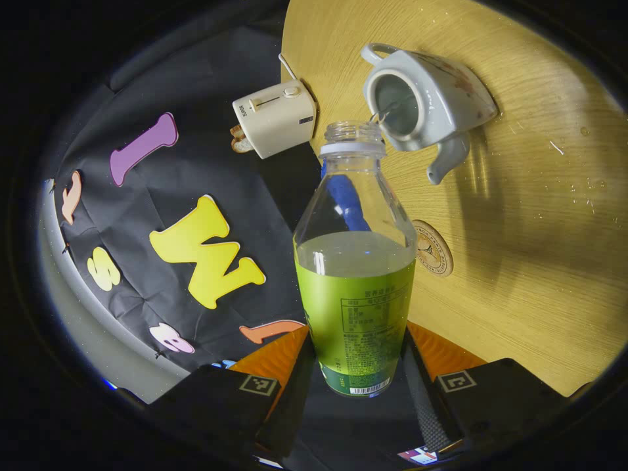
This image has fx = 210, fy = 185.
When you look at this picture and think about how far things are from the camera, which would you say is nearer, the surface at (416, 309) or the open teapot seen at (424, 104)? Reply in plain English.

the open teapot seen at (424, 104)

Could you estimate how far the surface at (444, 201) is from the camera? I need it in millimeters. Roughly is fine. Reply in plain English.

212mm or so.

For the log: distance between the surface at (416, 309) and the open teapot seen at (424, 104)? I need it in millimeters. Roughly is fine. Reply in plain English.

Estimated: 615mm.

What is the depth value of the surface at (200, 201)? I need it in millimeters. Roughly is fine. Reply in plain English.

Around 542mm.

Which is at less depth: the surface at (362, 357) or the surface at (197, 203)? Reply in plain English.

The surface at (362, 357) sits closer.

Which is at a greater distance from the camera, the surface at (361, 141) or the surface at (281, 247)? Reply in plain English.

The surface at (281, 247) sits farther back.

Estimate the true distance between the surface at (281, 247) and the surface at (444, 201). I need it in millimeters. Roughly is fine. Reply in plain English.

roughly 469mm

